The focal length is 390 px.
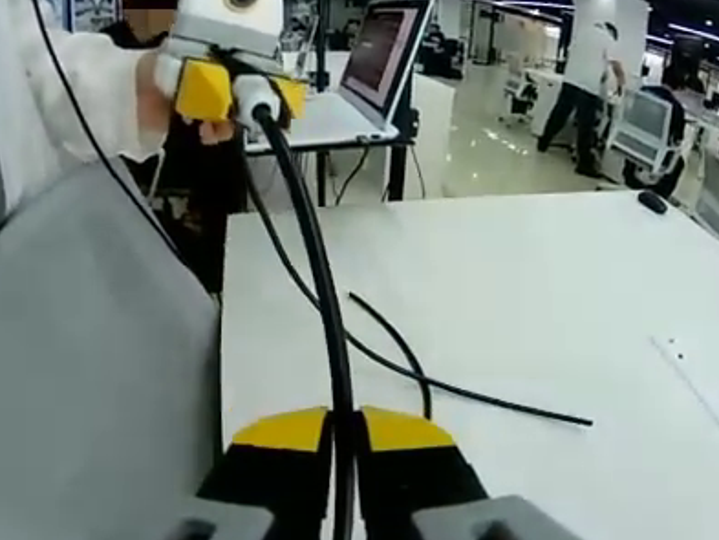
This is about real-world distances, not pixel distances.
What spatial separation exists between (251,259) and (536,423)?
0.442 metres

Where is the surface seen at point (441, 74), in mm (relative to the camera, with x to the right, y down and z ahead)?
(1250, -2891, 5119)

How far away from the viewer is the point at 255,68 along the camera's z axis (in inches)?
8.35

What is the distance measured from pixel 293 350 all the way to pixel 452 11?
5887 mm

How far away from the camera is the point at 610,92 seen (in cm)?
266.6

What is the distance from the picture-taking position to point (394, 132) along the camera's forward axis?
2.019 ft

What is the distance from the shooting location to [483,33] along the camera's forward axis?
182.15 inches

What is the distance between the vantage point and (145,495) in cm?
22.9

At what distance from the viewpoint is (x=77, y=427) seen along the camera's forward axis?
0.658 feet

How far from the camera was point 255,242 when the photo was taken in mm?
594

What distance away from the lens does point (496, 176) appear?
112.72 inches

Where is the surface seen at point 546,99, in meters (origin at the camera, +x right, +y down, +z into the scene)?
(1.975, -1.736, 3.408)

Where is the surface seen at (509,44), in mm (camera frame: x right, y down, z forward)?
(2190, -3171, 4535)

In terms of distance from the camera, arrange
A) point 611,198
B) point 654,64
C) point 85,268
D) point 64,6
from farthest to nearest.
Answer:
point 654,64, point 64,6, point 611,198, point 85,268

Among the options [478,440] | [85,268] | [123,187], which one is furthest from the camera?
[478,440]

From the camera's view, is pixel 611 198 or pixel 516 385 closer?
pixel 516 385

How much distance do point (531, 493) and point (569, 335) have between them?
237mm

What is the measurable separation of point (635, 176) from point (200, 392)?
331.6 centimetres

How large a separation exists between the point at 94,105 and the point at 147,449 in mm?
291

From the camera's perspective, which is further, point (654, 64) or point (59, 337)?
point (654, 64)

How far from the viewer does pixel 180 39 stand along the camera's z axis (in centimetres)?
19.6

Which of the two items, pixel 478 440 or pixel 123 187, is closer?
pixel 123 187

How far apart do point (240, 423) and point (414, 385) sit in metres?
0.182
